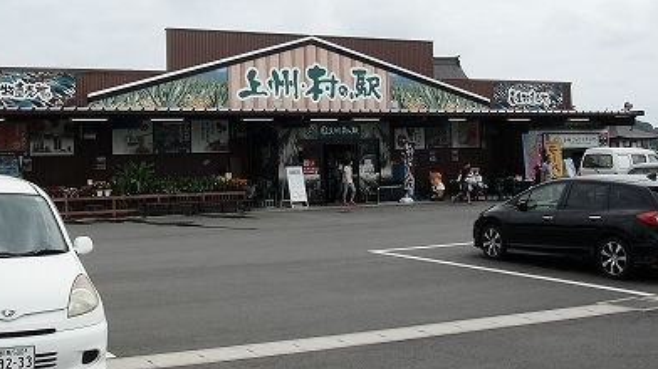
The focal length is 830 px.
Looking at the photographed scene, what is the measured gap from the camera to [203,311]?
10.0 meters

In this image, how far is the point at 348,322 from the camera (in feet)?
31.2

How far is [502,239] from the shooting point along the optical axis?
14529 millimetres

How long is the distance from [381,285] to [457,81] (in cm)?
2324

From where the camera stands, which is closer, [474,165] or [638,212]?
[638,212]

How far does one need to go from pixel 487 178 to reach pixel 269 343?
91.2 ft

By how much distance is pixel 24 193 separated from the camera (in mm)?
7410

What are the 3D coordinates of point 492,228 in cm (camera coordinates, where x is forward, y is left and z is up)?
(1480, -281, -76)

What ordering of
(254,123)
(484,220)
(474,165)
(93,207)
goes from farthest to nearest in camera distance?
1. (474,165)
2. (254,123)
3. (93,207)
4. (484,220)

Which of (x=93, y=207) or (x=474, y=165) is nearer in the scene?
(x=93, y=207)

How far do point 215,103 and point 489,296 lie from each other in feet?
60.6

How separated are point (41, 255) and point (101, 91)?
68.8ft

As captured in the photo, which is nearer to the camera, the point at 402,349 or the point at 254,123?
the point at 402,349

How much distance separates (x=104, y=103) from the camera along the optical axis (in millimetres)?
26808

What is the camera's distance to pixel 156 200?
84.8 feet

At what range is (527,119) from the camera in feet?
112

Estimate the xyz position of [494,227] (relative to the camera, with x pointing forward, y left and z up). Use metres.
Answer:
(14.77, -2.84, -0.73)

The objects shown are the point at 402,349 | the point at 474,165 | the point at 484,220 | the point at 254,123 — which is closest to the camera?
the point at 402,349

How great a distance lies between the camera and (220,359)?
7.72m

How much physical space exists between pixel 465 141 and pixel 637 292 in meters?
23.5

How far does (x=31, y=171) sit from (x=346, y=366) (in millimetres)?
20637

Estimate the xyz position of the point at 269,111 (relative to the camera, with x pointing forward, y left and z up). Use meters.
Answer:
(27.32, 1.97, 2.41)

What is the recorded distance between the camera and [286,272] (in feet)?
43.8
